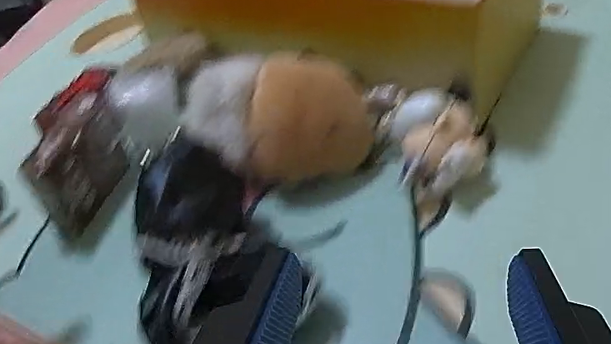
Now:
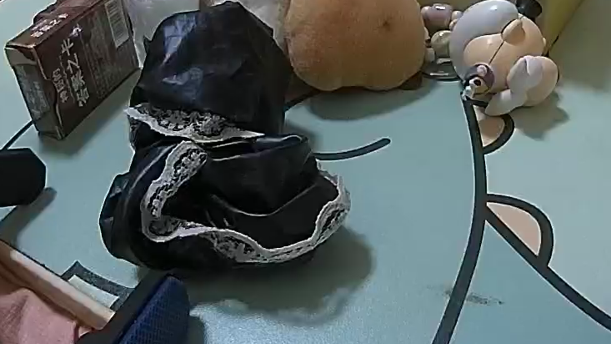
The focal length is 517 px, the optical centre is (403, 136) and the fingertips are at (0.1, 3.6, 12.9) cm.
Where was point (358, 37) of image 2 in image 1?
[310, 142]
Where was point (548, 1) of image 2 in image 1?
[476, 84]
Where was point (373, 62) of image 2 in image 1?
[324, 161]
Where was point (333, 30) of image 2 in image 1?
[288, 139]
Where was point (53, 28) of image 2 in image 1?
[56, 149]
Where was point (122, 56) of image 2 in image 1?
[117, 154]
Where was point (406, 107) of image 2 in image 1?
[357, 192]
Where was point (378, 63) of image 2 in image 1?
[328, 161]
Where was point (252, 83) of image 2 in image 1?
[228, 201]
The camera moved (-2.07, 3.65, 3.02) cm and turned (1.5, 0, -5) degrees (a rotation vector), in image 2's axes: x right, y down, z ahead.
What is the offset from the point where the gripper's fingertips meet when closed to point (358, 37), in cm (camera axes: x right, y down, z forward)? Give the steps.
In image 1: (310, 142)
Lens distortion: small
With the camera's turn undone = (310, 142) rotated by (-1.5, 0, 5) degrees = (309, 147)
Parallax in y = 147 - 37 = 110 px
Pixels from centre = 147 - 136 = 11 px
Depth = (focal length * move down - pixels from centre * move ahead) / parallax = (517 * 3.65 - 11 * 3.02) / 110 = (1887.05 - 33.22) / 110 = 1853.83 / 110 = 16.9 cm
Right of the camera = (x - centre x) * depth / focal length = (358 - 403) * 16.9 / 517 = -1.5 cm
Down from the camera = (y - centre y) * depth / focal length = (37 - 136) * 16.9 / 517 = -3.2 cm
Offset = (right, down, depth) - fingertips = (-1.5, -3.2, 16.9) - (0.1, 3.6, 12.9) = (-1.6, -6.8, 4.0) cm
Between the fingers? no
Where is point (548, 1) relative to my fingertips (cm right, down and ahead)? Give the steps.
In image 1: (476, 84)
Lens distortion: small
With the camera's turn undone = (476, 84) rotated by (-1.5, 0, 5) degrees = (480, 104)
Parallax in y = 104 - 1 = 103 px
Pixels from centre = 104 - 136 = -32 px
Depth = (focal length * move down - pixels from centre * move ahead) / parallax = (517 * 3.65 - (-32) * 3.02) / 103 = (1887.05 - (-96.64)) / 103 = 1983.69 / 103 = 19.3 cm
Right of the camera: about 5.7 cm
Down from the camera: about -5.3 cm
Offset = (right, down, depth) - fingertips = (5.7, -5.3, 19.3) - (0.1, 3.6, 12.9) = (5.6, -8.9, 6.4) cm
Between the fingers? no
